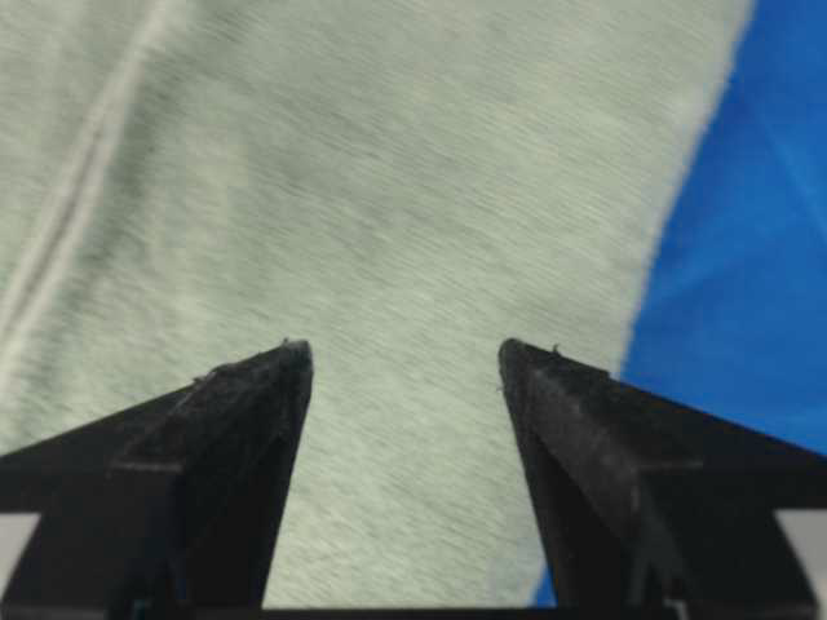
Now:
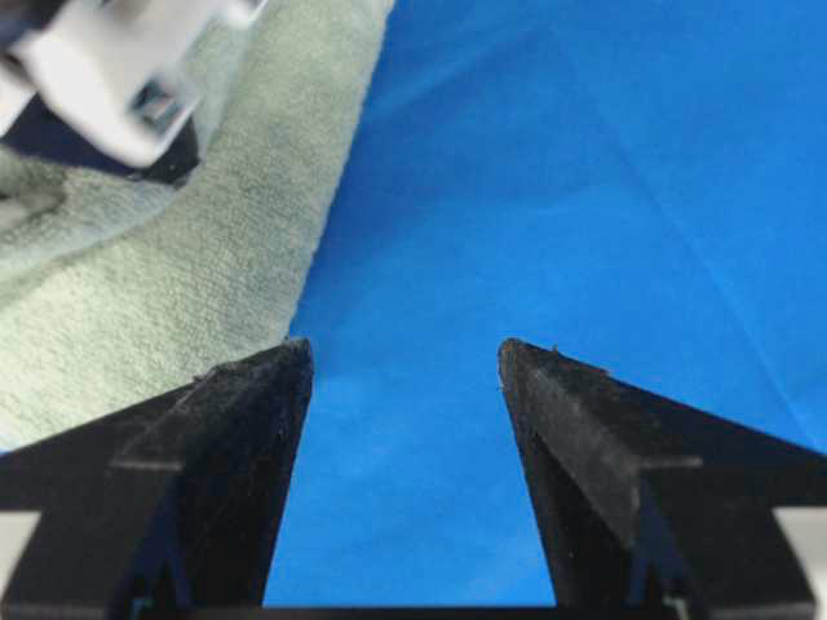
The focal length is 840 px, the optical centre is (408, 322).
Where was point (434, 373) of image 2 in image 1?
hidden
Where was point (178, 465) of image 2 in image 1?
on the gripper
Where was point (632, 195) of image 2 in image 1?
out of view
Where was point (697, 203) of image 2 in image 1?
out of view
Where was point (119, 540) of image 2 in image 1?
on the gripper
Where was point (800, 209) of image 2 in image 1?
out of view
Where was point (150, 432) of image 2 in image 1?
on the gripper
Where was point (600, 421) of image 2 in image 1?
on the gripper
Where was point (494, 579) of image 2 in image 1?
out of view
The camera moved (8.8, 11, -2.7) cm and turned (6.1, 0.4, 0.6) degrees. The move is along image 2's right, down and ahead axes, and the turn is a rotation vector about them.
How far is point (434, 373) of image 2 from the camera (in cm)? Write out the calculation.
In image 1: hidden, so can't triangulate
Depth ≈ 32.0 cm
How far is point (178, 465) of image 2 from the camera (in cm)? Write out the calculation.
In image 1: it moves with the camera, so can't triangulate
Depth ≈ 9.1 cm
